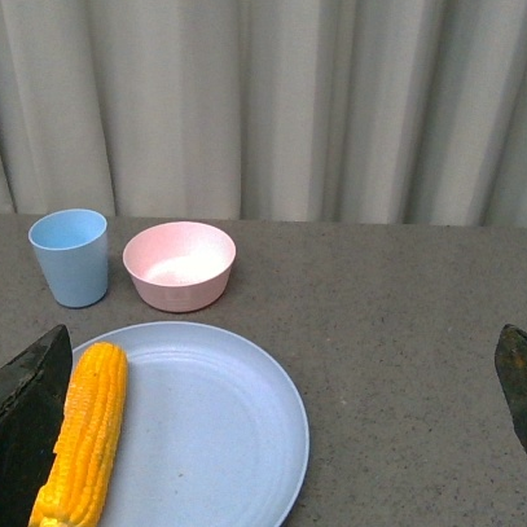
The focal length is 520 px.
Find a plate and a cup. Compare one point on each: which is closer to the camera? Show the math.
Plate: at (214, 442), depth ≈ 39.4 cm
Cup: at (56, 232), depth ≈ 54.3 cm
Depths: 39.4 < 54.3
Closer: plate
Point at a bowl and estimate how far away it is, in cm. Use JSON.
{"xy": [180, 260], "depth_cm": 59.7}
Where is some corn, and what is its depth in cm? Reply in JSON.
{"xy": [70, 500], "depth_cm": 31.1}
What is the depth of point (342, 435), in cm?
40.3
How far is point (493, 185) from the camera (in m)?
0.681
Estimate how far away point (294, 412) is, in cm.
39.4
